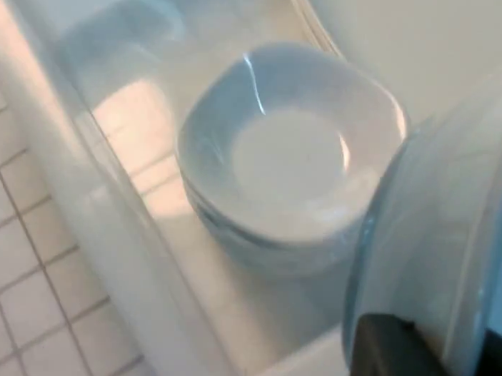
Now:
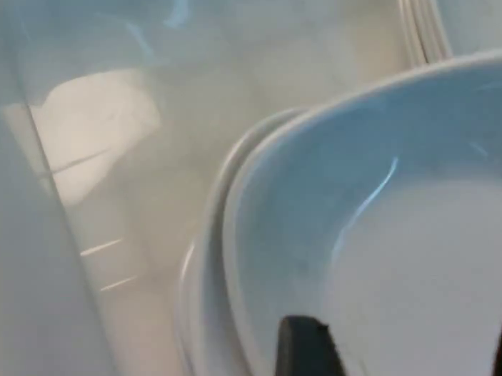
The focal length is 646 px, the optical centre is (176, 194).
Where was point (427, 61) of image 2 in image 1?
[312, 29]
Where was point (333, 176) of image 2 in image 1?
[254, 91]
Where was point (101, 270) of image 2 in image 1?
[145, 187]
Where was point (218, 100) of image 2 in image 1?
[201, 80]
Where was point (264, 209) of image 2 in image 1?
[219, 112]
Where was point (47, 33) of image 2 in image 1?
[91, 61]
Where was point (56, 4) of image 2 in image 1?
[93, 44]
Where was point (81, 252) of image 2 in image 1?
[132, 180]
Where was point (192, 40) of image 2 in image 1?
[180, 49]
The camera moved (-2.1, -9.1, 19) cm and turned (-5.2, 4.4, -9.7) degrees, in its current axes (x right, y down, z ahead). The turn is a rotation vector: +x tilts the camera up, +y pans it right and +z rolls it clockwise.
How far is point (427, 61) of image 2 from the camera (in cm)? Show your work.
In image 1: (312, 29)
Lens distortion: small
Without the rotation = (312, 29) rotated by (5.2, -4.4, 9.7) degrees = (295, -10)
Disparity in x = 295 - 427 = -132 px
Pixels from centre = 295 - 176 = 119 px
Depth = (focal length * move right - pixels from centre * move ahead) / disparity = (646 * (-2.1) - 119 * 19) / (-132) = (-1356.6 - 2261) / (-132) = -3617.6 / (-132) = 27.4 cm
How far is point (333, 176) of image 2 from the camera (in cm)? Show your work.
In image 1: (254, 91)
Lens distortion: small
Without the rotation = (254, 91) rotated by (5.2, -4.4, 9.7) degrees = (227, 42)
Disparity in y = 42 - 176 = -134 px
Pixels from centre = 42 - 194 = -152 px
Depth = (focal length * move down - pixels from centre * move ahead) / disparity = (646 * (-9.1) - (-152) * 19) / (-134) = (-5878.6 - (-2888)) / (-134) = -2990.6 / (-134) = 22.3 cm
